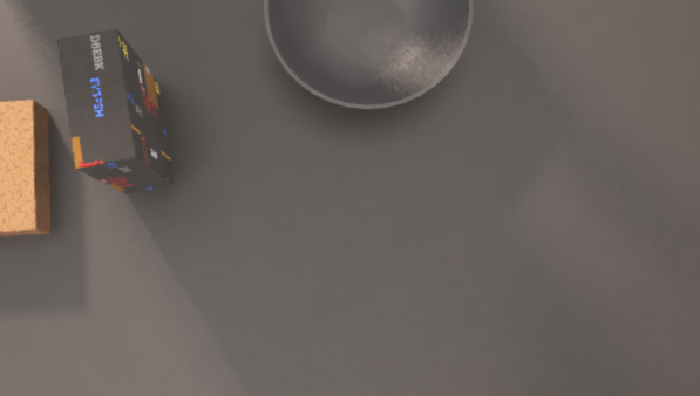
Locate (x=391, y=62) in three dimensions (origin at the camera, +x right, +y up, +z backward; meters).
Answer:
(0.034, 0.112, -0.786)

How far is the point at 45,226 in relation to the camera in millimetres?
753

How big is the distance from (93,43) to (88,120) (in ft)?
0.170

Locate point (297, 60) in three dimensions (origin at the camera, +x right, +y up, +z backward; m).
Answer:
(-0.043, 0.111, -0.761)

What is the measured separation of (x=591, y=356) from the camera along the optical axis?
30.35 inches

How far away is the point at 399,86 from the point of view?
0.767 meters

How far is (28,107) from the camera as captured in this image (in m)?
0.738

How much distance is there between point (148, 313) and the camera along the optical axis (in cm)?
76.4

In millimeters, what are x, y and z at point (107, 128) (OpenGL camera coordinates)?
(-160, 46, -617)

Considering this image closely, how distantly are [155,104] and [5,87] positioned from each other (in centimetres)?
14.2

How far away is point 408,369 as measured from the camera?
766mm

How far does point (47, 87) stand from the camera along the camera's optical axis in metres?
0.781

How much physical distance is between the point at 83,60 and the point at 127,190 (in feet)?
0.515

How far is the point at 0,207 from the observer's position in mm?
729

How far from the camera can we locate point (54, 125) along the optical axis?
77.8 cm
